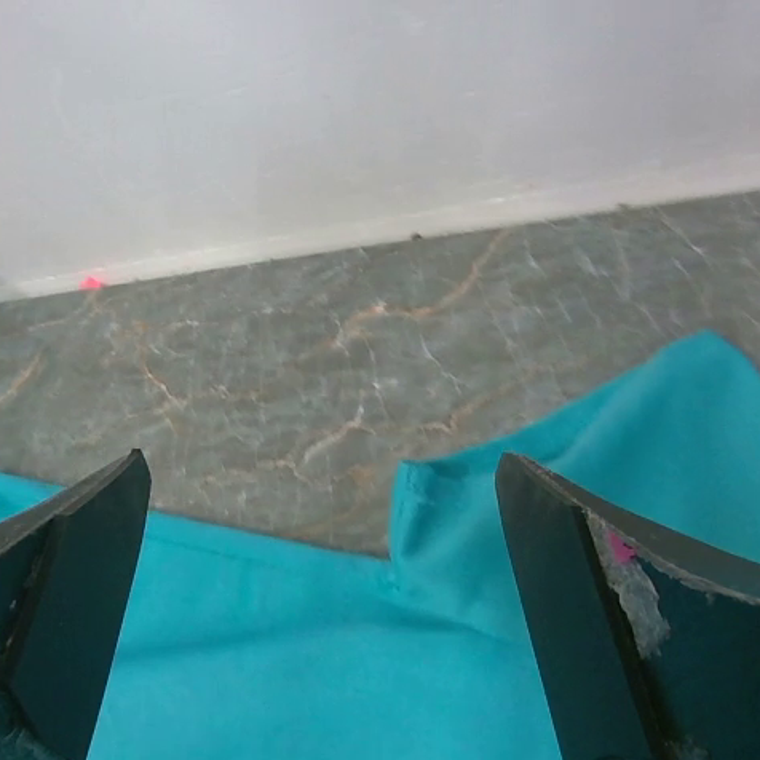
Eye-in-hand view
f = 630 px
How far is the cloth seen at (x=267, y=650) from where the picture was taken?
1) 0.11 m 2) 0.27 m 3) 0.17 m 4) 0.07 m
2
